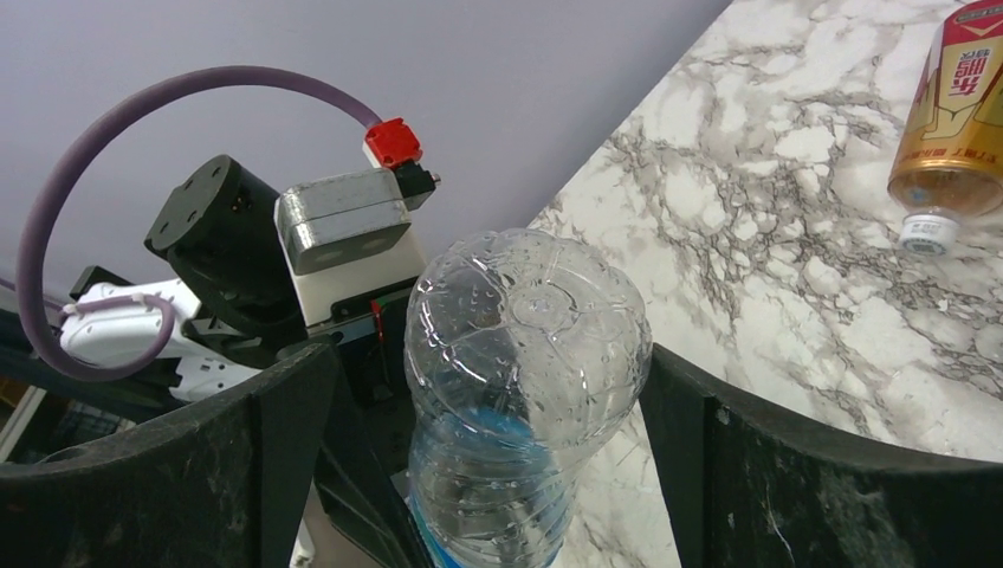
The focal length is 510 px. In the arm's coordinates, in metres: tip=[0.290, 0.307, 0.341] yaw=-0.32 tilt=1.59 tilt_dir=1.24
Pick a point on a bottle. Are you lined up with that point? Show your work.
Bottle: at (528, 340)
Going straight down, the gripper lands at: (846, 553)
Error right in the picture ≈ 0.026 m (measured parallel to the ground, though from here the point appears left of the landing spot)
Error up in the picture ≈ -0.014 m (measured parallel to the ground, though from here the point appears above the landing spot)
Picture right, in the arm's axes = (cos(yaw), sin(yaw)) = (cos(-0.32), sin(-0.32)) = (0.949, -0.315)
Picture up, in the arm's axes = (-sin(yaw), cos(yaw)) = (0.315, 0.949)
Move = error right × picture right + error up × picture up = 0.026 × (0.949, -0.315) + (-0.014) × (0.315, 0.949) = (0.020, -0.021) m
Goal = tip + move = (0.290, 0.307) + (0.020, -0.021) = (0.310, 0.286) m
Length of the move = √(0.020² + (-0.021)²) = 0.029 m
Lined up (within 0.02 m)? 0.029 ≥ 0.02, so no
